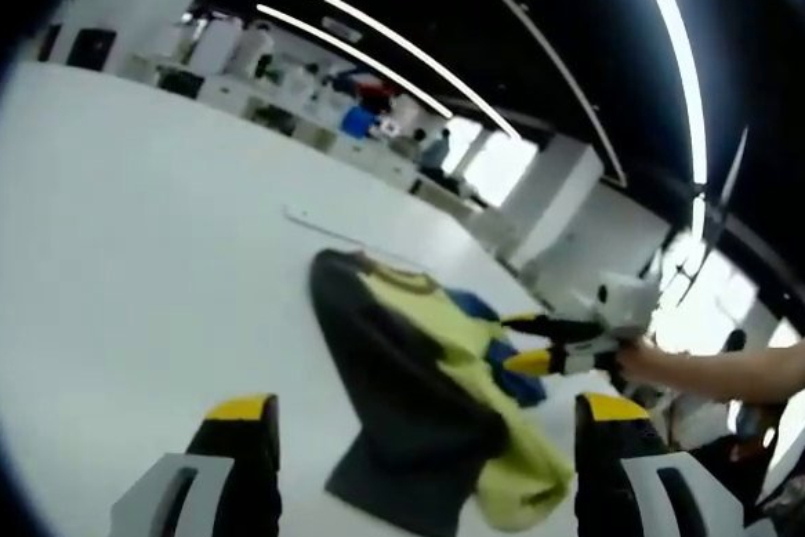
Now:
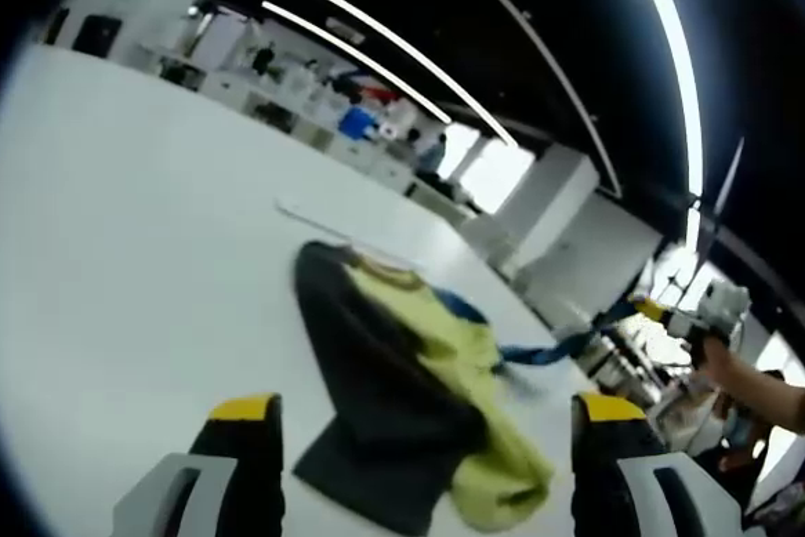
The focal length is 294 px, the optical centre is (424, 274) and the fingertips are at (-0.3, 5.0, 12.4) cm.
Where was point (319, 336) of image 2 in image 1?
[339, 347]
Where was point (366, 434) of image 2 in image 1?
[391, 445]
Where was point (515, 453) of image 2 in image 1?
[535, 454]
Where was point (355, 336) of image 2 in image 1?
[374, 346]
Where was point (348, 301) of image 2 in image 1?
[365, 310]
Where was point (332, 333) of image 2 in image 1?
[351, 344]
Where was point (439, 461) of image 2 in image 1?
[463, 467]
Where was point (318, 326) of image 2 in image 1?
[336, 337]
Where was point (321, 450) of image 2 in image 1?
[349, 465]
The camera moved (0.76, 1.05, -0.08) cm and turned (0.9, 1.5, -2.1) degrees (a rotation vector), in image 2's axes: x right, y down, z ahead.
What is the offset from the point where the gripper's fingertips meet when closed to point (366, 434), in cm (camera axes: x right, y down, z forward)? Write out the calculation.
Match in image 1: (391, 445)
Lens distortion: too large to triangulate
Depth ≈ 16.9 cm
Right of the camera ≈ -3.8 cm
Down from the camera ≈ 10.4 cm
From the fingertips = (right, down, depth) - fingertips = (-3.8, 10.4, 16.9) - (-0.3, 5.0, 12.4) = (-3.5, 5.4, 4.5) cm
Is that point where the fingertips would close? no
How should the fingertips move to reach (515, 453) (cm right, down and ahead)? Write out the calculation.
Match in image 1: (535, 454)
Lens distortion: too large to triangulate
Depth ≈ 19.1 cm
Right of the camera ≈ 7.1 cm
Down from the camera ≈ 14.0 cm
From the fingertips = (right, down, depth) - fingertips = (7.1, 14.0, 19.1) - (-0.3, 5.0, 12.4) = (7.4, 9.0, 6.7) cm
Is that point where the fingertips would close? no
